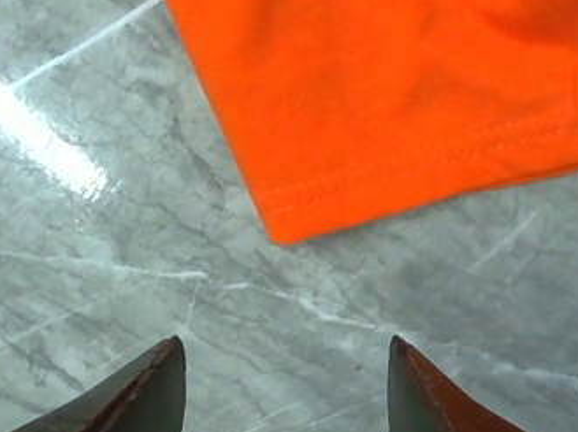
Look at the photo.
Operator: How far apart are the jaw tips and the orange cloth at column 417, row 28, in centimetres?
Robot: 11.3 centimetres.
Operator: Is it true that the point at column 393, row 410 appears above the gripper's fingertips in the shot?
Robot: No.
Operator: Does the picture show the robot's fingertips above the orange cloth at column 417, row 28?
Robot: No.
